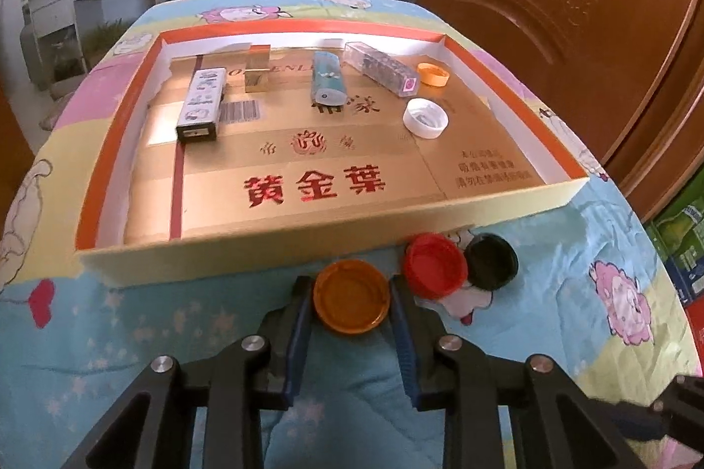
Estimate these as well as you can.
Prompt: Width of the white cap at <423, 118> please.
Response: 3.0 cm

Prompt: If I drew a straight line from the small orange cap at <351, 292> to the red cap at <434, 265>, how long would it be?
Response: 4.3 cm

